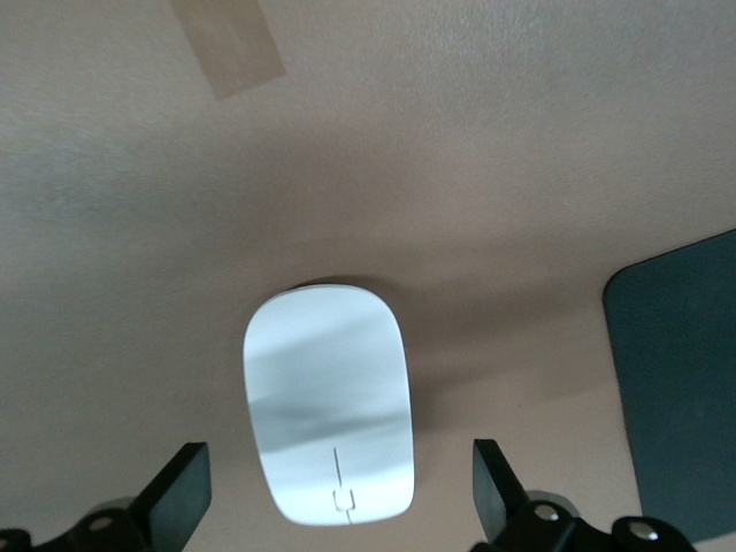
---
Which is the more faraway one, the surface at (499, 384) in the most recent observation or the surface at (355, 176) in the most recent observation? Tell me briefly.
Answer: Farther: the surface at (499, 384) in the most recent observation
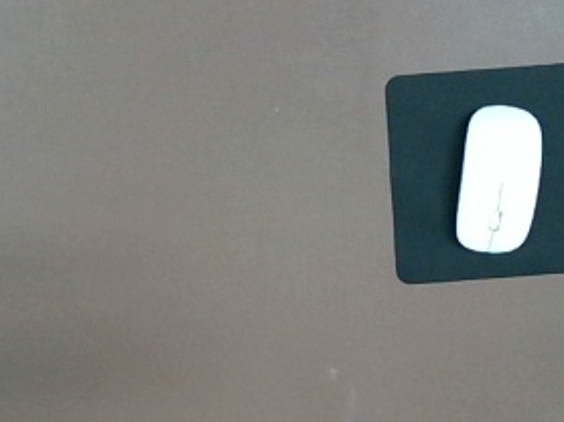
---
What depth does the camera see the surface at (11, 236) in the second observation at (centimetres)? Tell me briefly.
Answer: 62 centimeters from the camera.
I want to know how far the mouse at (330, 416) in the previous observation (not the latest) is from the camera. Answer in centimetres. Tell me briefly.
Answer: Maybe 17 centimeters.
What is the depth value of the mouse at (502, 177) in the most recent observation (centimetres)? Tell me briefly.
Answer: 59 centimeters, roughly.
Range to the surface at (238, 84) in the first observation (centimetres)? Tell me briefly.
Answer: Roughly 14 centimeters from the viewpoint.
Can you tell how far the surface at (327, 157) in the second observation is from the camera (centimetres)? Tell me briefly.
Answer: Estimated at 61 centimeters.
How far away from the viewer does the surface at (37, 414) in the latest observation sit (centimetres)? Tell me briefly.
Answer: Somewhere near 64 centimeters.
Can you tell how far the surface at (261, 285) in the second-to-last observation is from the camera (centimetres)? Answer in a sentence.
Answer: I'd estimate 17 centimeters.
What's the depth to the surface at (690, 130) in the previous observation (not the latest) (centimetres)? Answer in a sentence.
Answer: The camera is 15 centimeters from the surface at (690, 130) in the previous observation (not the latest).
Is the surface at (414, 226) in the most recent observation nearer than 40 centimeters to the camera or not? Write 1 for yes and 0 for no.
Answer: 0
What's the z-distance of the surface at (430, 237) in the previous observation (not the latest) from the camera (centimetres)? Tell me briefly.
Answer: Around 16 centimeters.
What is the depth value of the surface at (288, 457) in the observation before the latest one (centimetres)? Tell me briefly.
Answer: About 18 centimeters from the camera.
